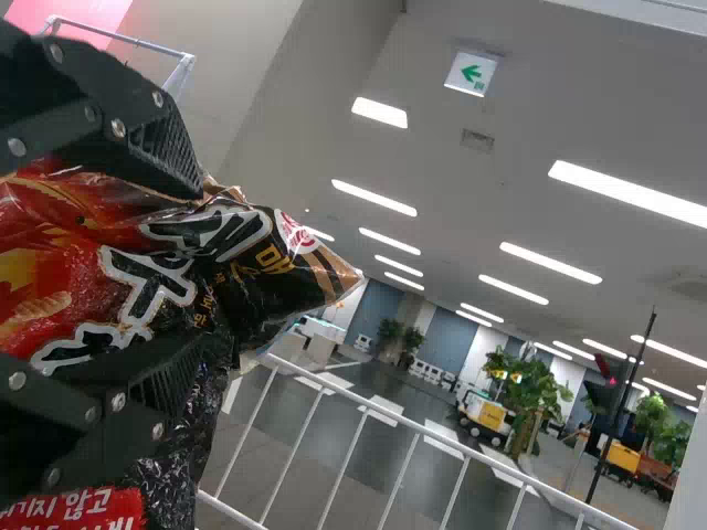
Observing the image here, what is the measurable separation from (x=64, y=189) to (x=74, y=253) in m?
0.03

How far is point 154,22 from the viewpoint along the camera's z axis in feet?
5.34

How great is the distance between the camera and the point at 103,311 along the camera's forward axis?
0.17m

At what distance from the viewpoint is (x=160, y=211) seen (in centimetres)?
18.3

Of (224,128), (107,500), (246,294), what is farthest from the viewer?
(224,128)

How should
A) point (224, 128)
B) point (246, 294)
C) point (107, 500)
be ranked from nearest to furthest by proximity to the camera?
1. point (107, 500)
2. point (246, 294)
3. point (224, 128)

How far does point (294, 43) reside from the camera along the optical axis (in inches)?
60.43

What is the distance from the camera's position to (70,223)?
0.17 metres

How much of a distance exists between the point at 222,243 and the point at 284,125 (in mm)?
1542

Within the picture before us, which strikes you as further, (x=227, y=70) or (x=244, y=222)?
(x=227, y=70)

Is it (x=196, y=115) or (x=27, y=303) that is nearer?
(x=27, y=303)

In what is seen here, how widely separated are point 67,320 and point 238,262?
7.0cm

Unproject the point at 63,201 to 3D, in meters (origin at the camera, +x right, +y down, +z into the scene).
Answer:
(-0.115, -0.024, 0.168)

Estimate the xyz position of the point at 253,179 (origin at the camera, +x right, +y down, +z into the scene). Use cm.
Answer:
(-37.8, -30.0, 157.2)

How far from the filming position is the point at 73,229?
0.17m

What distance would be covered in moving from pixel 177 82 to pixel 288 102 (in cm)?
44.3

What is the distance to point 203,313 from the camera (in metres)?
0.20

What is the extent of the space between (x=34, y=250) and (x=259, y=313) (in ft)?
0.30

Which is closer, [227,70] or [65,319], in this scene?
[65,319]

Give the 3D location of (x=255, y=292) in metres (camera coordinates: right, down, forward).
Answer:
(-0.049, 0.014, 0.206)

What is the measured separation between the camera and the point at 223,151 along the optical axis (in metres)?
1.44

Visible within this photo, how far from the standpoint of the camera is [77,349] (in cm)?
16.1

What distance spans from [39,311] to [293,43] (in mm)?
1588
